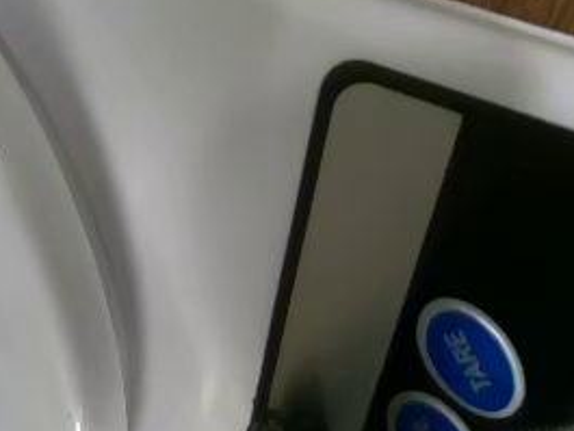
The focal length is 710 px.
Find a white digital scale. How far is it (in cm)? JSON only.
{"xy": [189, 131], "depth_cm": 8.8}
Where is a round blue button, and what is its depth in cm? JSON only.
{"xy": [464, 345], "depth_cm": 7.9}
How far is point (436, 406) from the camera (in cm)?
8.4
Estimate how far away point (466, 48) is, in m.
0.07
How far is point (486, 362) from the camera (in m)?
0.08
